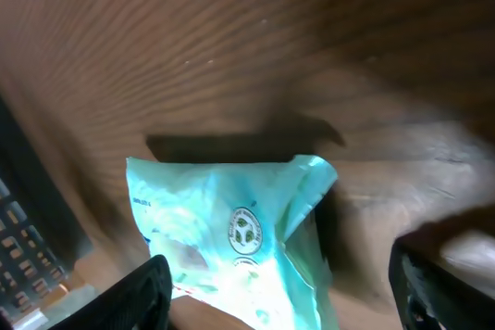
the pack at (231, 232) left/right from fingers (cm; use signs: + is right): -1.4
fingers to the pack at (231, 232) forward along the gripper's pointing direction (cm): 0.9
